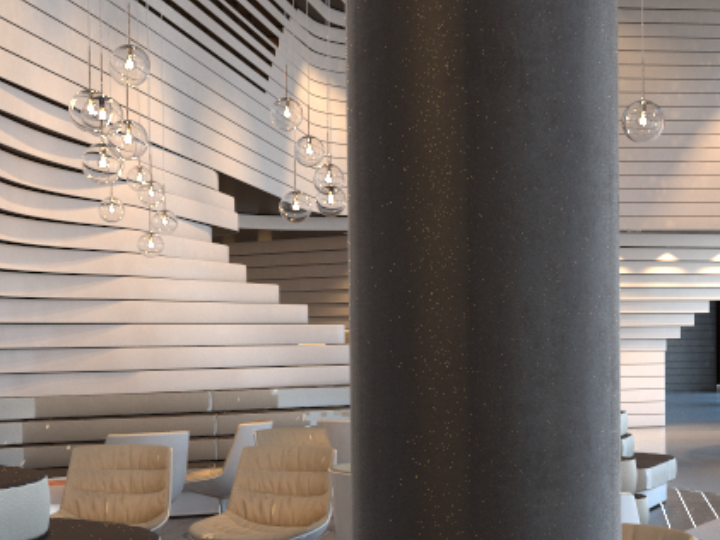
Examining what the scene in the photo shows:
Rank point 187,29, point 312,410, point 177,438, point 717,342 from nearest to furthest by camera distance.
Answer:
point 177,438
point 312,410
point 187,29
point 717,342

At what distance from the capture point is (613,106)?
2034 millimetres

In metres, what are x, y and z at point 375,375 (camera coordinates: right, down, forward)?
(0.02, 0.14, 1.99)

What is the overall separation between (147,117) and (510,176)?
10.4m

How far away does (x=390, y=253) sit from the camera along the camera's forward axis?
77.6 inches

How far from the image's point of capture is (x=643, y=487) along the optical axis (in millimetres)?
10739

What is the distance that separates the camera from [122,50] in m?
6.21

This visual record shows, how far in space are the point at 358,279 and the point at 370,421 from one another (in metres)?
0.19

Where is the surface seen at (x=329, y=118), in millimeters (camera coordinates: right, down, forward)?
(-374, -1884, 19170)

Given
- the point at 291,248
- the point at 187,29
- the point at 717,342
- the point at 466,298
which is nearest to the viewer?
the point at 466,298

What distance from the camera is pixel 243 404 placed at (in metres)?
12.1

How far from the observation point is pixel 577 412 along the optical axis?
6.36 ft

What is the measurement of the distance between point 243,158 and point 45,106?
524 cm

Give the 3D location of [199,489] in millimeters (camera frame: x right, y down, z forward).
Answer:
(-1053, 1445, 9887)

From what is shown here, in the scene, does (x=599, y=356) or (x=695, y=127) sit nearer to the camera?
(x=599, y=356)

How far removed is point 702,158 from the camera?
1983 centimetres

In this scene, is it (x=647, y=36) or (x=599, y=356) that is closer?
(x=599, y=356)

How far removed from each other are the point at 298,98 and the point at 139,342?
6.92m

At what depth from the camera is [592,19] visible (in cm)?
199

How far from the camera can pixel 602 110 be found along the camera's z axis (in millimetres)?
2000

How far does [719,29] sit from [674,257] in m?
3.13

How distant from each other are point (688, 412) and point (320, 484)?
18718 mm

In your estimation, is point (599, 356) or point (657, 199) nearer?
point (599, 356)
